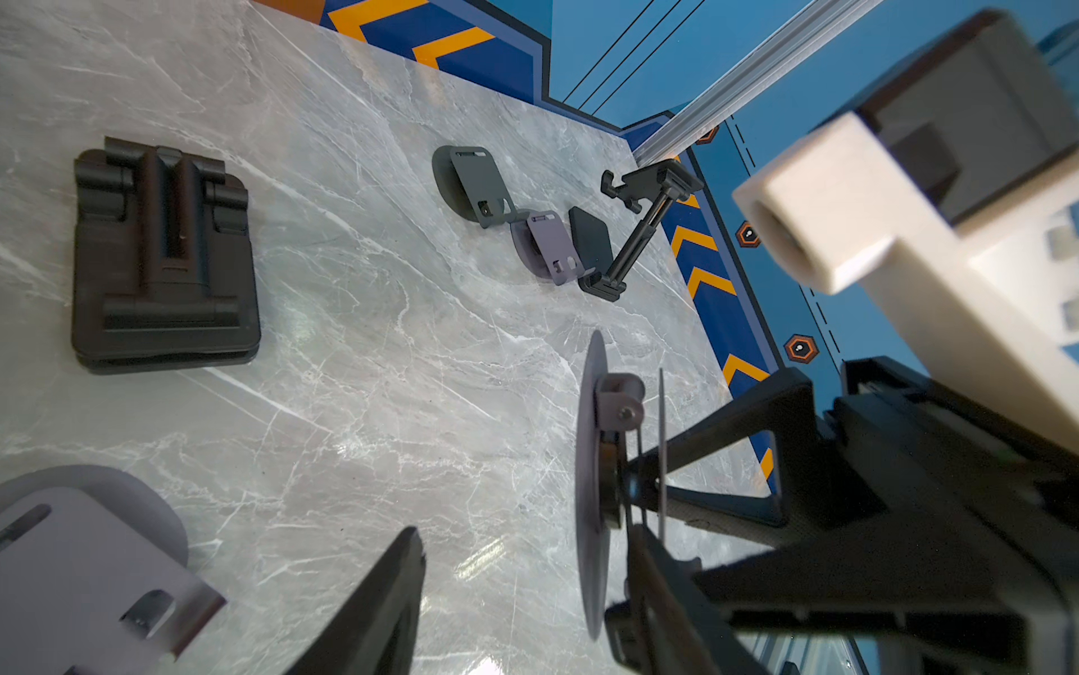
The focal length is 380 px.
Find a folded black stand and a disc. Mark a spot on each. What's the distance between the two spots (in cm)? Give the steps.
Folded black stand: at (163, 257), depth ~ 18.3 cm
Disc: at (589, 496), depth ~ 10.5 cm
Difference in the image plane ~ 20.7 cm
Depth difference = 18.3 - 10.5 = 7.8 cm
Distance = sqrt(difference in the image plane**2 + depth difference**2) = sqrt(20.7**2 + 7.8**2) = 22.1 cm
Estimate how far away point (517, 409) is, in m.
0.33
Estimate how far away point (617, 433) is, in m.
0.11
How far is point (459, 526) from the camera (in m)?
0.26
